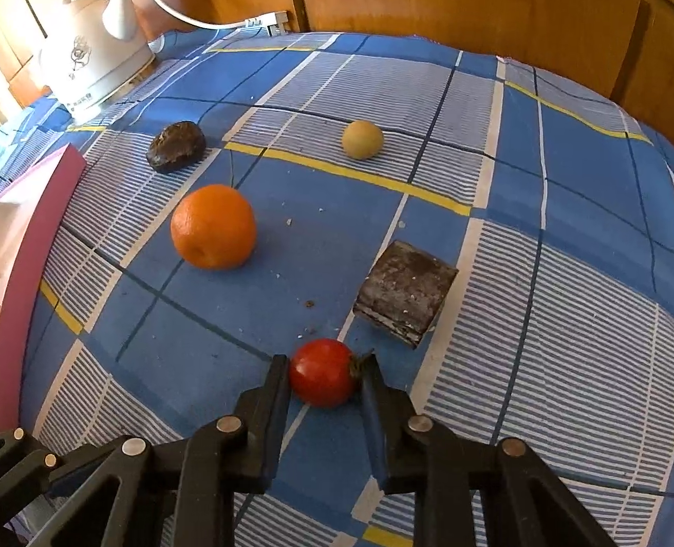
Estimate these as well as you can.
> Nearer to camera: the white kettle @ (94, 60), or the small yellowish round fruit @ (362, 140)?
The small yellowish round fruit.
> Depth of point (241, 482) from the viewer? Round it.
6 cm.
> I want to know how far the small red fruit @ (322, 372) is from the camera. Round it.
10 cm.
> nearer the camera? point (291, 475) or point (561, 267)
Point (291, 475).
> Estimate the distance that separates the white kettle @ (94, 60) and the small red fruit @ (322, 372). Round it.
42 cm.
